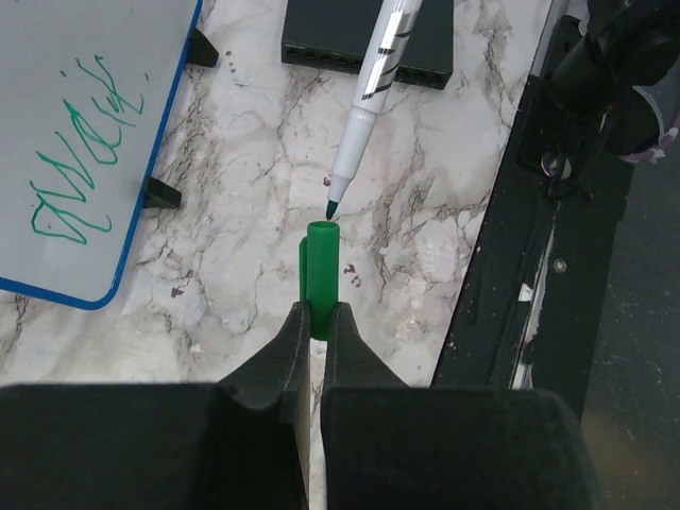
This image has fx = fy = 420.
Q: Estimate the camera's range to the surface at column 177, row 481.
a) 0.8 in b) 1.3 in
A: b
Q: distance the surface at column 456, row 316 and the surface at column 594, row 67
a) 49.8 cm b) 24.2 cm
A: b
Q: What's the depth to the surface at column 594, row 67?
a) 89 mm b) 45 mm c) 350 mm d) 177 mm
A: c
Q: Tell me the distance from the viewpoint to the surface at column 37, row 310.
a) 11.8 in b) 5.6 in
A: a
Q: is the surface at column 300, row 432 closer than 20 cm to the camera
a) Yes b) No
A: a
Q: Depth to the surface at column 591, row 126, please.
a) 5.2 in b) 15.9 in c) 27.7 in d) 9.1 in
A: b
